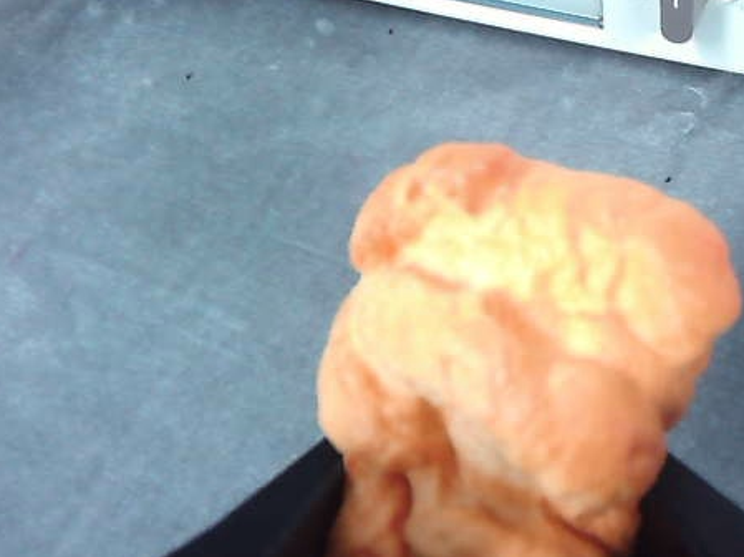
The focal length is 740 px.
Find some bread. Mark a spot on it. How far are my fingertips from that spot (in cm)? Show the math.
Where the fingertips would meet: pixel (488, 439), depth ≈ 12.3 cm
Bread: pixel (517, 377), depth ≈ 8.4 cm
Forward = object depth - fingertip depth = 8.4 - 12.3 = -3.9 cm
Right of the fingertips ≈ 0.3 cm
Down from the fingertips ≈ -1.6 cm
Distance = √(forward² + right² + down²) = √((-3.9)² + 0.3² + (-1.6)²) = 4.2 cm
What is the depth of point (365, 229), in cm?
10.5
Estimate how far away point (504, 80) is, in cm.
32.4
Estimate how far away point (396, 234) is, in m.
0.100
